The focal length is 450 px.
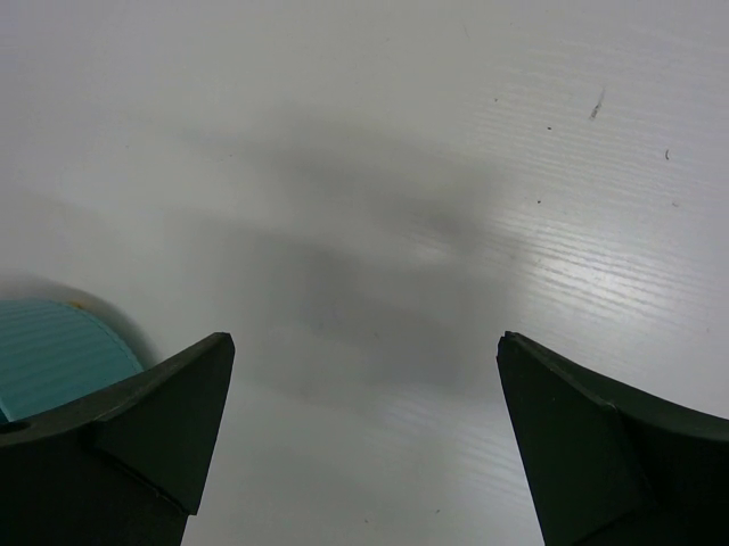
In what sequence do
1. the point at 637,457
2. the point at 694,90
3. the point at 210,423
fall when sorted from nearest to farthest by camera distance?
the point at 637,457, the point at 210,423, the point at 694,90

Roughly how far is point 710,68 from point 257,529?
0.334 metres

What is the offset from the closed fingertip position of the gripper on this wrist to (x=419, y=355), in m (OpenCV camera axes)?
(0.027, 0.019, 0.087)

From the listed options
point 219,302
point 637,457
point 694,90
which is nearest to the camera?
point 637,457

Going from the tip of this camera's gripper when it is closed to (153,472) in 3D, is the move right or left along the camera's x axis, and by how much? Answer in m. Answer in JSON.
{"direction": "left", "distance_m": 0.044}

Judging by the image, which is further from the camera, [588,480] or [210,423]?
[210,423]

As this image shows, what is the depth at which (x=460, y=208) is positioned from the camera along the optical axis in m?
0.224

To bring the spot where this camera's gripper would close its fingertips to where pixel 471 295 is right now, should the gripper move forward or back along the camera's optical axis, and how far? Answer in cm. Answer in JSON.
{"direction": "forward", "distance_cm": 7.9}

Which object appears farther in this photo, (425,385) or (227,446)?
(227,446)

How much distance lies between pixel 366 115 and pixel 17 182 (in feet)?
0.721

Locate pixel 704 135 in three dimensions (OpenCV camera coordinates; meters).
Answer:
(0.150, -0.065, 0.200)

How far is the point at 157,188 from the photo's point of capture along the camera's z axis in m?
0.254

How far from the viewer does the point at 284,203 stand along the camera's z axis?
0.790ft

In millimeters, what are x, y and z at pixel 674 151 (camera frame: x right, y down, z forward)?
(139, -58, 203)

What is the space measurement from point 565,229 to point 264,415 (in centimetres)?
19.0

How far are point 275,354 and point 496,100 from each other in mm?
176

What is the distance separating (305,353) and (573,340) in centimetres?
13.9

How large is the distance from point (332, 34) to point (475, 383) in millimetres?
194

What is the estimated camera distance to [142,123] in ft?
0.826

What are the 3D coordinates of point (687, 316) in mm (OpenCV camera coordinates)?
(149, 18, 209)

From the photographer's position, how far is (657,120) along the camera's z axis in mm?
203

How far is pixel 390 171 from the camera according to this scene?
0.229 meters

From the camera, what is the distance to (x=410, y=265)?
23.2cm

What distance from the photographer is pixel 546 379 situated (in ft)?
0.361

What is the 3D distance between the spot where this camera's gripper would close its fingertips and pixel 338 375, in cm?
10.3

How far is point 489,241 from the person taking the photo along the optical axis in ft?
0.732

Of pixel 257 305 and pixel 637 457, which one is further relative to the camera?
pixel 257 305
